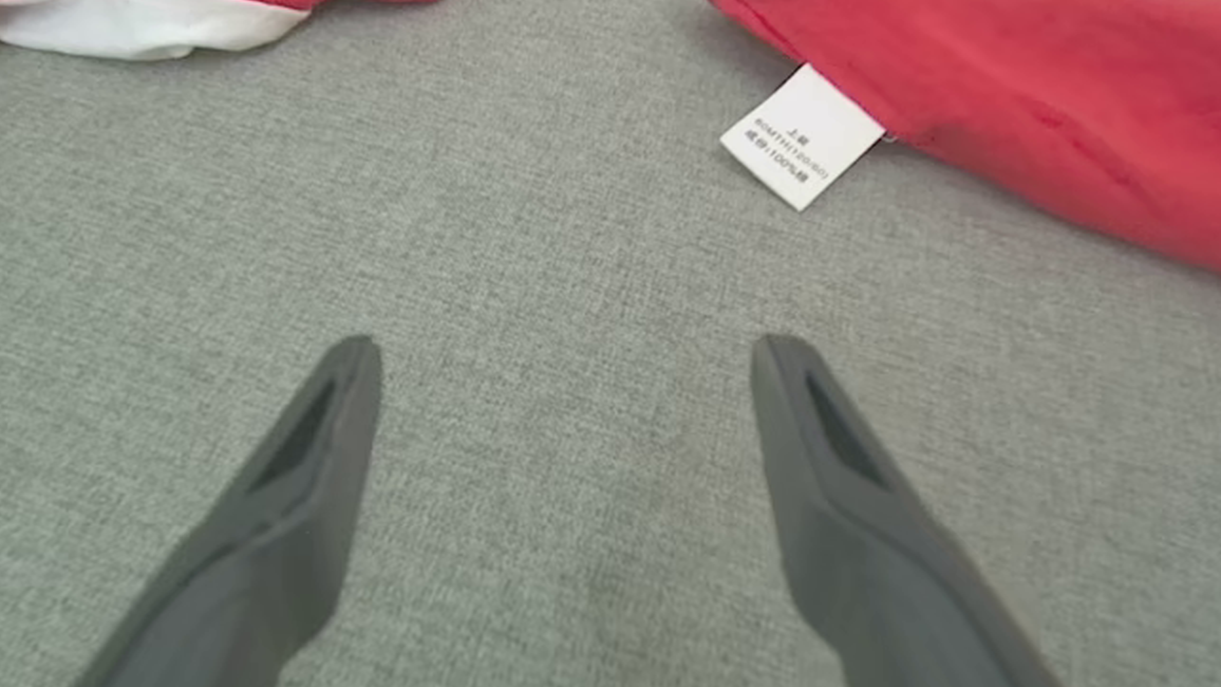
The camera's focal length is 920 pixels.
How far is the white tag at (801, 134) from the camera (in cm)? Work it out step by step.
True size ≈ 2.5 cm
Edges: (768, 99), (838, 174)
Size in the image = sqrt((838 - 768)^2 + (174 - 99)^2) = 103 px
Depth = focal length * true size / size in the image = 920 * 2.5 / 103 = 22.3 cm
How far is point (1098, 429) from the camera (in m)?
0.185
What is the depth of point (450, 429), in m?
0.170
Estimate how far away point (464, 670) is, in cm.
14.6
